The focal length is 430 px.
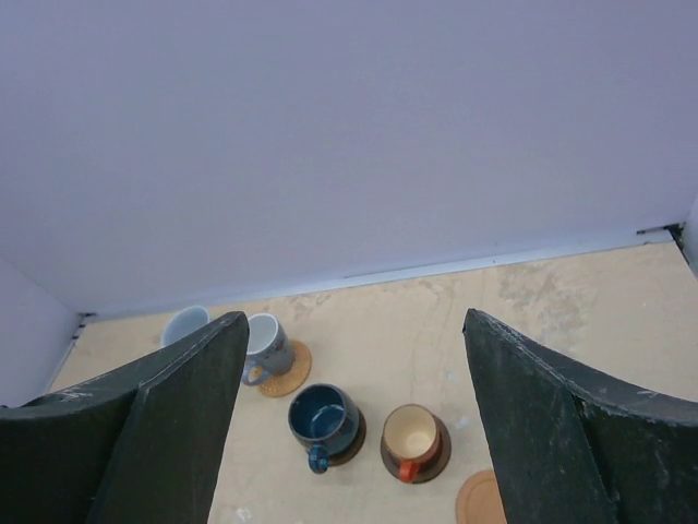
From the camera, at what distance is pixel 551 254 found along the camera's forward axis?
2.209 feet

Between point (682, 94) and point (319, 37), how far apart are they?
1.415 ft

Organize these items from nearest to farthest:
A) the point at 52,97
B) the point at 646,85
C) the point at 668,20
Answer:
1. the point at 668,20
2. the point at 646,85
3. the point at 52,97

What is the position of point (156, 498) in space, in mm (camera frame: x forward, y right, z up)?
(84, -40, -45)

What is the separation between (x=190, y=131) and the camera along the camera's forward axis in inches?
23.21

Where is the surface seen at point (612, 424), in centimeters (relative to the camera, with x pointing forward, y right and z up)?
(6.3, 3.8, -2.3)

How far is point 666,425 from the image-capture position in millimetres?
52

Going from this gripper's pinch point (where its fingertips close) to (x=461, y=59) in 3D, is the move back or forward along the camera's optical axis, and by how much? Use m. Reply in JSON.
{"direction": "forward", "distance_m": 0.342}

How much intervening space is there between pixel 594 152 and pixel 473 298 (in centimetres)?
26.1

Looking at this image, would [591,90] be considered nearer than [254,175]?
Yes

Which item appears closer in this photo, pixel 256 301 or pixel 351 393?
pixel 351 393

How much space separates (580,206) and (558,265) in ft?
0.305

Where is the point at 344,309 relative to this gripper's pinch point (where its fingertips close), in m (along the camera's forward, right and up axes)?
(0.576, -0.022, -0.051)

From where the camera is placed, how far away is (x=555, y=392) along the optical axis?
0.265 feet

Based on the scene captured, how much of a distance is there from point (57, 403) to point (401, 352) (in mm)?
587

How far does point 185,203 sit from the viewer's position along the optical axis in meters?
0.690

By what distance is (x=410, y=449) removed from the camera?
48.1 cm

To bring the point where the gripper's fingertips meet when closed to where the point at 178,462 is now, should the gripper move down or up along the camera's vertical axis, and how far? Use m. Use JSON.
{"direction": "down", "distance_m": 0.025}

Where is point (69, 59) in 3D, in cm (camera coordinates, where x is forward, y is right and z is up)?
(52.6, -35.8, 26.0)

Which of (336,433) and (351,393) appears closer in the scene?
(336,433)

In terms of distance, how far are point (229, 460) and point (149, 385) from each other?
1.968ft

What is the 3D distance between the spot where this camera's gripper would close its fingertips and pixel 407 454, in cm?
38.5

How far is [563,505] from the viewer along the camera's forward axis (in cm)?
7.9

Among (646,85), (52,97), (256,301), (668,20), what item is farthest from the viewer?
(256,301)

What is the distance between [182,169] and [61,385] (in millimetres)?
520

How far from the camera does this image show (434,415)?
0.551 m

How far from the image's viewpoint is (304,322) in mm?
733
